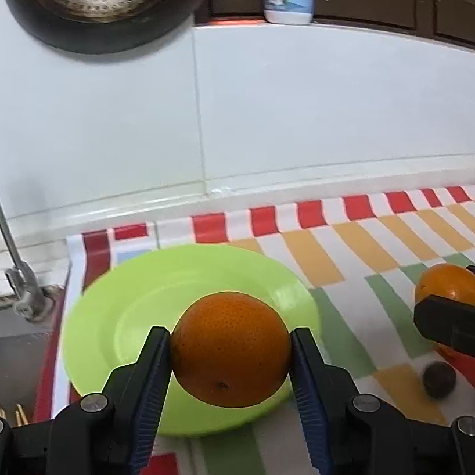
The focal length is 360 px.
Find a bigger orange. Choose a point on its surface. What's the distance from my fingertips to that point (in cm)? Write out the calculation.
Where the fingertips would meet: pixel (228, 338), depth ~ 13.1 cm
Bigger orange: pixel (231, 345), depth ~ 10.6 cm
Forward = object depth - fingertip depth = 10.6 - 13.1 = -2.5 cm
Right of the fingertips ~ 0.1 cm
Down from the fingertips ~ -0.4 cm
Straight-line distance = sqrt(forward**2 + right**2 + down**2) = sqrt((-2.5)**2 + 0.1**2 + (-0.4)**2) = 2.5 cm
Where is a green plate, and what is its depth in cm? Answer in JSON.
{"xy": [154, 287], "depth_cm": 35.1}
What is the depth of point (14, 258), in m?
0.320
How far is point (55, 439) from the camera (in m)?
0.063
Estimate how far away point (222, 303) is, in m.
0.116
